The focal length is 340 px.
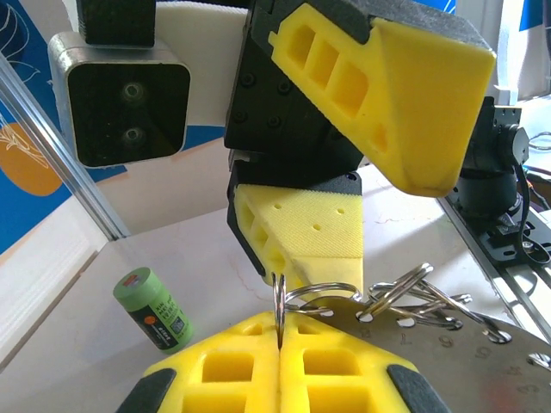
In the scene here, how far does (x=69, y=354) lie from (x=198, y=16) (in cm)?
55.5

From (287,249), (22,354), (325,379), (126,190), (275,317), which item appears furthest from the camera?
(126,190)

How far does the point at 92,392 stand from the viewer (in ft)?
1.379

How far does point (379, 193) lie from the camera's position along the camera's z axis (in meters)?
0.556

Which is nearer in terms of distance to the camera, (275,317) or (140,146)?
(275,317)

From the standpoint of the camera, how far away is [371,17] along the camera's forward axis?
7.2 centimetres

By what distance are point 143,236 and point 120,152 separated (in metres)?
0.686

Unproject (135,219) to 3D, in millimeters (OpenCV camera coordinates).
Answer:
(-362, 36, 871)

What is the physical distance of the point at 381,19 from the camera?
7.1 centimetres

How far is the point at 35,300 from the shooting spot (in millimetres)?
645

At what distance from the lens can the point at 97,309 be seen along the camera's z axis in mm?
578

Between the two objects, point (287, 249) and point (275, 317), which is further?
point (287, 249)

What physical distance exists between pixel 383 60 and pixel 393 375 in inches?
2.46

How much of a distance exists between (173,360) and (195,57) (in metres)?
0.108

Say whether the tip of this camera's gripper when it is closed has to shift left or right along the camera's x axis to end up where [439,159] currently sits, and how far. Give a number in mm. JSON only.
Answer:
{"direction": "right", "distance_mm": 34}

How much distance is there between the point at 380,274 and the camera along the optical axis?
16.11 inches

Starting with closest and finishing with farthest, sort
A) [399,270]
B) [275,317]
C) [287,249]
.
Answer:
[275,317] → [287,249] → [399,270]

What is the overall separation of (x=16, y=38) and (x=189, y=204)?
480 millimetres

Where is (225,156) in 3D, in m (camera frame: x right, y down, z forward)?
(-0.114, -0.112, 0.760)

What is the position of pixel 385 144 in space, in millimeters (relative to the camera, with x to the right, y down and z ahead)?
(24, -14, 76)

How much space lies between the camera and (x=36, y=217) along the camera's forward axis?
2.290 feet

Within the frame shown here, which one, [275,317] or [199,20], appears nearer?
[275,317]

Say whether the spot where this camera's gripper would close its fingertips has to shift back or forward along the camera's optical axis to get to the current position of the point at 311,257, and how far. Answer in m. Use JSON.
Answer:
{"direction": "forward", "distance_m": 0.026}

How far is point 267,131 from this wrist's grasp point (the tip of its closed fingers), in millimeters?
86

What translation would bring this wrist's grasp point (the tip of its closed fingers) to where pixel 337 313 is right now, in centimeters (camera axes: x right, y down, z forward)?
(1.7, -0.3, 0.7)

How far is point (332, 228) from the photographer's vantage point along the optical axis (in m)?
0.134

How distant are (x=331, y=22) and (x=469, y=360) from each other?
0.089 m
